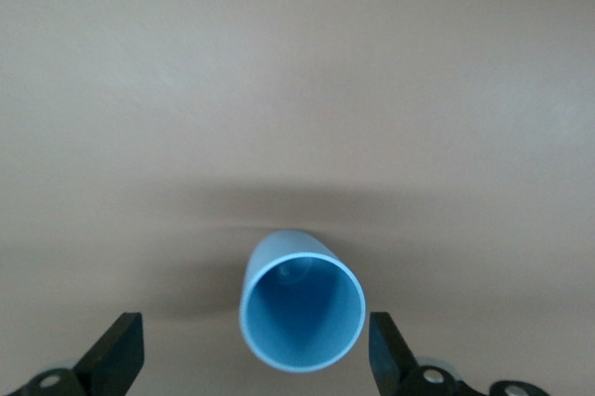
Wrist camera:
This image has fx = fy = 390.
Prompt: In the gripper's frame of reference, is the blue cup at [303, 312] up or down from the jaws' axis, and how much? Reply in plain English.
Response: It's 5.8 centimeters down.

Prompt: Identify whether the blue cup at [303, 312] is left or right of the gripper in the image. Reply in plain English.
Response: From what I can see, right.

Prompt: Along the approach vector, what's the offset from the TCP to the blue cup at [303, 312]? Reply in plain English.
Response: About 13.3 centimeters along the axis.

